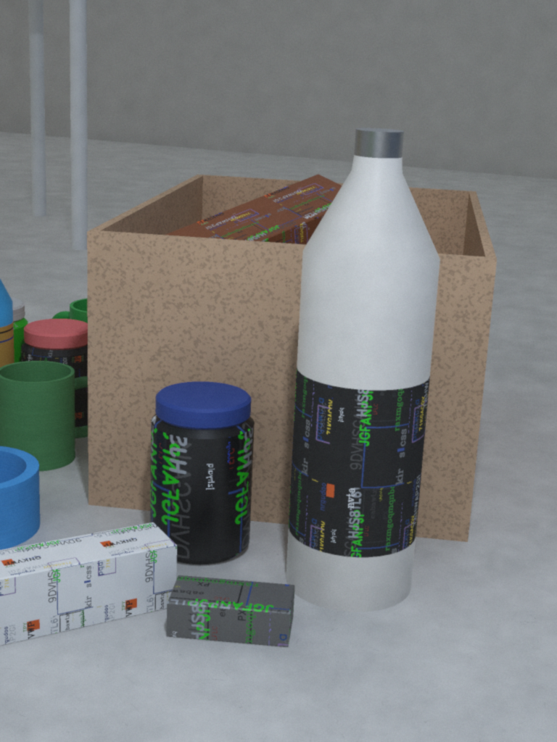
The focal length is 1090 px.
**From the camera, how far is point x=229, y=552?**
Roughly 78.3cm.

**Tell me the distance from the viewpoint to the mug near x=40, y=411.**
Roughly 92.2cm.

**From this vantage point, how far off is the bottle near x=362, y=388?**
Roughly 68.3cm.

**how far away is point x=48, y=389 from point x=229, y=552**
Roughly 23.8cm.

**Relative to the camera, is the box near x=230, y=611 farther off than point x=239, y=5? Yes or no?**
No.

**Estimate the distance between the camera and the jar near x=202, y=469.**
Roughly 75.6cm.

